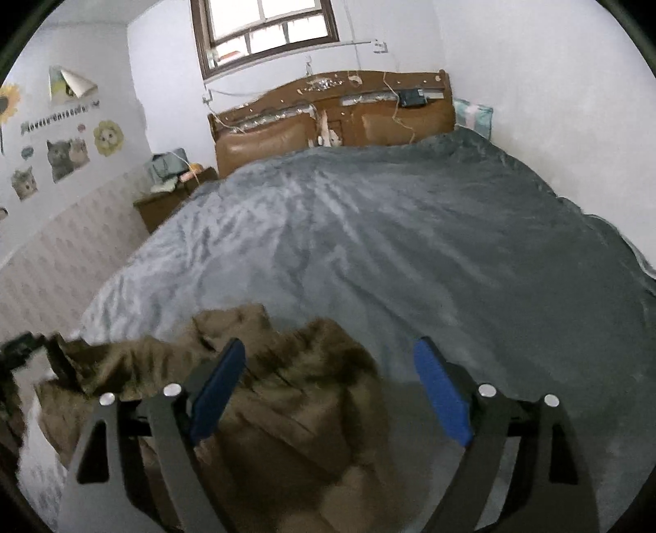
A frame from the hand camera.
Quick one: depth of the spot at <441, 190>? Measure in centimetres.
79.6 cm
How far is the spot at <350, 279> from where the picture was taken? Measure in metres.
0.526 m
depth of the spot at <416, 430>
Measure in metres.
0.263 m
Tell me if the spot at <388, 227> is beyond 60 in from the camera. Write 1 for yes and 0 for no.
0
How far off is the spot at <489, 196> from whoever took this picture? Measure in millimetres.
701 mm
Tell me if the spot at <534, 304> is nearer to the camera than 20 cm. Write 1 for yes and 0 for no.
0
